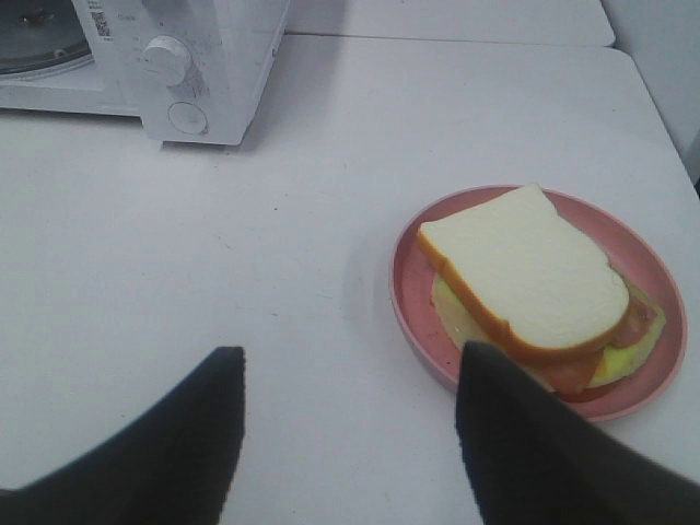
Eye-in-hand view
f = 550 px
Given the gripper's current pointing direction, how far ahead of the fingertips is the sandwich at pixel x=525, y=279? Around 22.8cm
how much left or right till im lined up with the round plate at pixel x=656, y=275 Right by 23.3cm
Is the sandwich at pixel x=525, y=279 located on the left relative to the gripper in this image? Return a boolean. False
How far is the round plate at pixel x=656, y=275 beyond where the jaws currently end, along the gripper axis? Around 26.8cm
